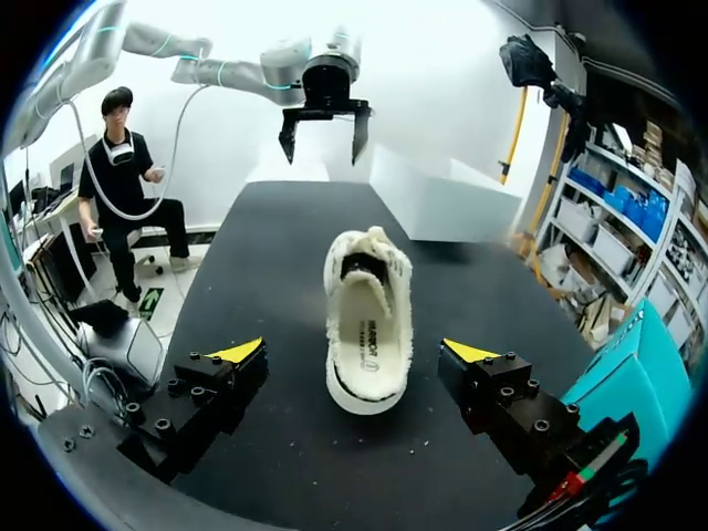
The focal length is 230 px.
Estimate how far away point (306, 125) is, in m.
1.318
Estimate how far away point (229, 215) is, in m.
0.470
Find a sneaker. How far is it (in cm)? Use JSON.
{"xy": [365, 306], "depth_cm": 23.8}
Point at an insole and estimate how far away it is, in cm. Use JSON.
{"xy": [370, 362], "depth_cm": 20.1}
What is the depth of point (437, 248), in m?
0.459
